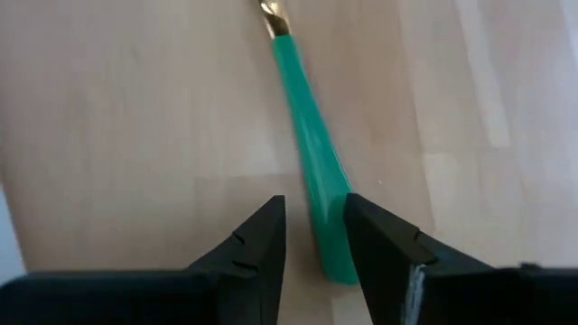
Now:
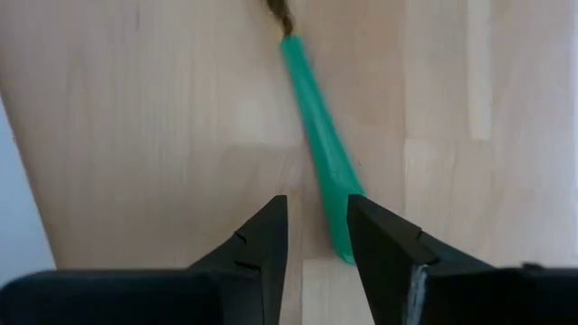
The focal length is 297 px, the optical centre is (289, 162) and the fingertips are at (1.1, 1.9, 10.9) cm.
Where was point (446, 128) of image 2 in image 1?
[463, 138]
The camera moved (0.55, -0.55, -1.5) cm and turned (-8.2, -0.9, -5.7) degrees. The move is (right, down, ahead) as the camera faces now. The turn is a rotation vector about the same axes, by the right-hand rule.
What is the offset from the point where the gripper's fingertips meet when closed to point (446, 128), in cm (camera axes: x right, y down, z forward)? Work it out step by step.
Match in image 1: (463, 138)
Lens distortion: small
Corrected for the turn = (463, 138) rotated by (8.2, 0.9, 5.7) degrees = (476, 112)
Shift in x = 476 − 446 = 30 px
Pixels from centre = 476 − 289 = 187 px
Depth = (focal length × move right − pixels from centre × move ahead) ÷ shift = (297 × 0.55 − 187 × (-1.5)) ÷ 30 = (163.35 − (-280.5)) ÷ 30 = 443.85 ÷ 30 = 14.8 cm
Right of the camera = (x − centre x) × depth ÷ focal length = (446 − 289) × 14.8 ÷ 297 = 7.8 cm
Down from the camera = (y − centre y) × depth ÷ focal length = (128 − 162) × 14.8 ÷ 297 = -1.7 cm
From the fingertips = (right, down, depth) − fingertips = (7.8, -1.7, 14.8) − (1.1, 1.9, 10.9) = (6.7, -3.6, 3.9) cm
Between the fingers? no
